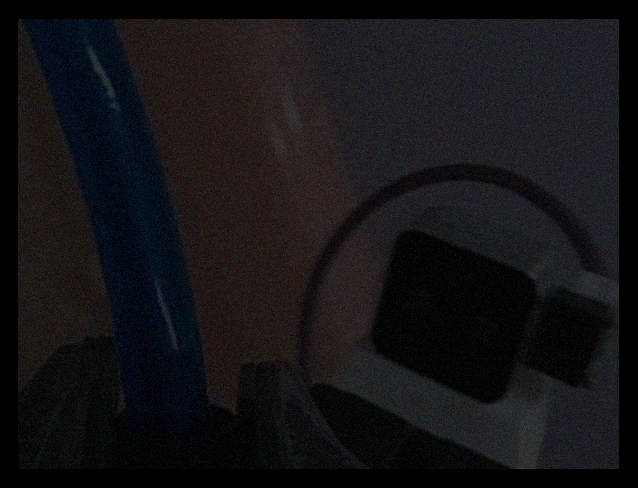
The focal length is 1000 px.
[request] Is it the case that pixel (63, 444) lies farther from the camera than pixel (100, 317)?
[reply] No
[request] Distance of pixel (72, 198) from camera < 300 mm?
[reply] No
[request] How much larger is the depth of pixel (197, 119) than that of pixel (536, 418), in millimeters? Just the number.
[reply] 217
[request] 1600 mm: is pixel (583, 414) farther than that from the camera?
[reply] No
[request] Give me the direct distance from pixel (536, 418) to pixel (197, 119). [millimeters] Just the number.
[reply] 271
